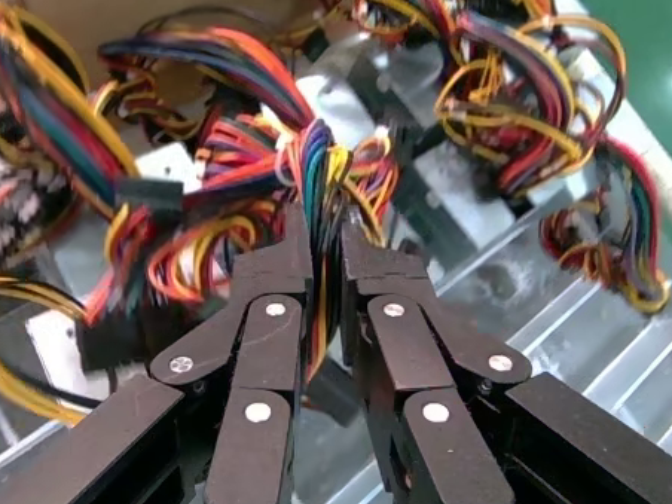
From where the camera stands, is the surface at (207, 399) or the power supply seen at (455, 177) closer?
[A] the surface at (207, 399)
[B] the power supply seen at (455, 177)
[A]
